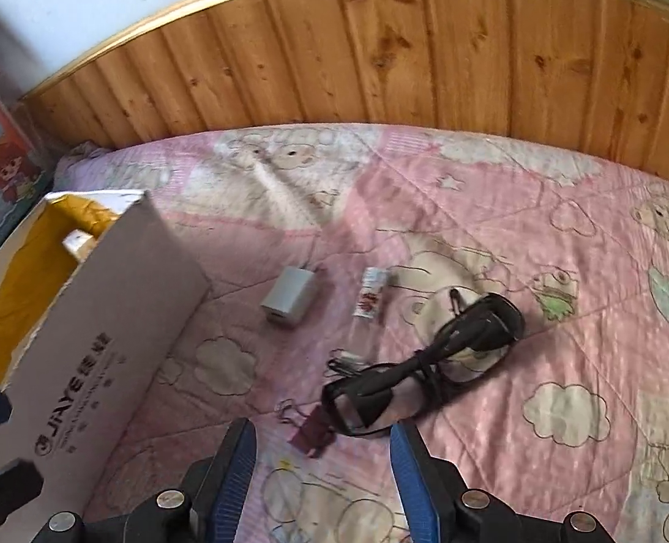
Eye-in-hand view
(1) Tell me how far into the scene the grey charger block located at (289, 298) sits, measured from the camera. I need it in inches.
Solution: 11.4 inches
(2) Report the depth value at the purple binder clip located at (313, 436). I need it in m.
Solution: 0.226 metres
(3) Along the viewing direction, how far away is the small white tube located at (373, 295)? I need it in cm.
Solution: 28.7 centimetres
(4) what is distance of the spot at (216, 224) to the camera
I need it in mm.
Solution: 403 millimetres
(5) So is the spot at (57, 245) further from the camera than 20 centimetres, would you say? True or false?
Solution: true
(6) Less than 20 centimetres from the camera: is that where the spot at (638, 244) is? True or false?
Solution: false
